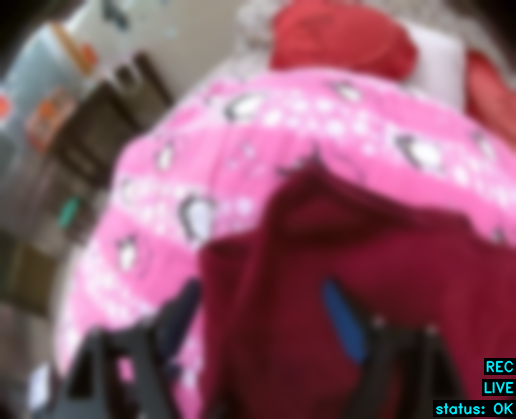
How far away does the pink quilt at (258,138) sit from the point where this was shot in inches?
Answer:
6.7 inches
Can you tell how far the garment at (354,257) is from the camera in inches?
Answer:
4.1 inches
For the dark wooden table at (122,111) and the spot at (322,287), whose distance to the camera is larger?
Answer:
the dark wooden table at (122,111)
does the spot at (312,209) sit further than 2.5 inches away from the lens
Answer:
yes
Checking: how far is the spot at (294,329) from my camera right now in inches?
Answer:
4.1 inches
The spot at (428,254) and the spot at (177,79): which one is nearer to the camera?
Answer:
the spot at (428,254)
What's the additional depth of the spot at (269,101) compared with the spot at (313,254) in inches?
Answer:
2.7 inches
